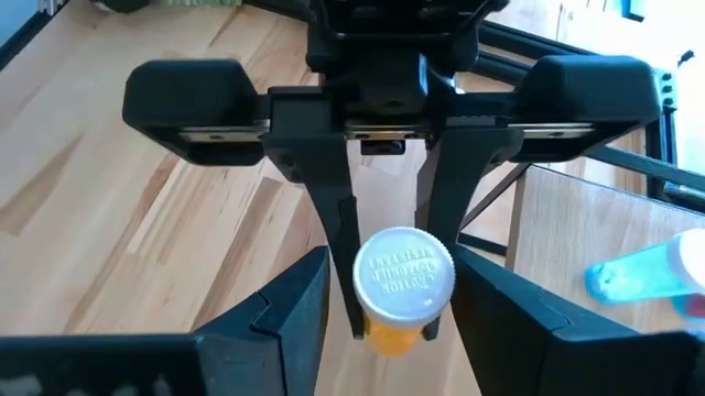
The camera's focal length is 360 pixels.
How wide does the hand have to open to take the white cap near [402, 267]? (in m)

0.025 metres

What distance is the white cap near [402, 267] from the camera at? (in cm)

8.9 centimetres

